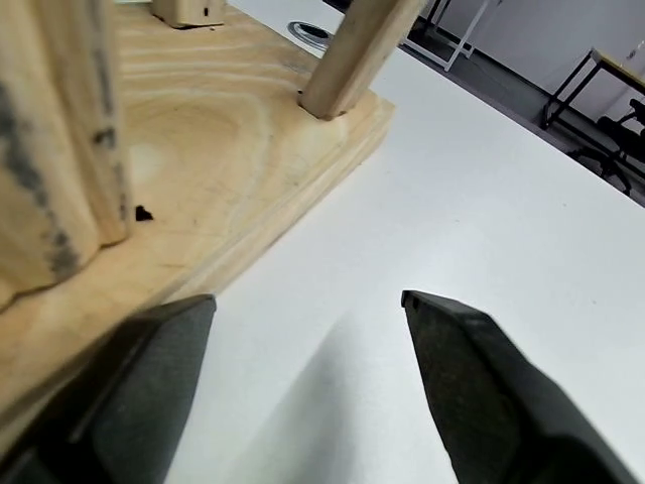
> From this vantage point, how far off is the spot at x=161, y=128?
About 4.9in
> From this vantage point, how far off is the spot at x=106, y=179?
About 2.9in
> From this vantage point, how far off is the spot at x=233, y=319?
About 4.5in
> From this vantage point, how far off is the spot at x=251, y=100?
About 6.4in
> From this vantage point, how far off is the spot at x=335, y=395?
About 4.4in
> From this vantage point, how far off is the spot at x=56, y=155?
About 2.4in
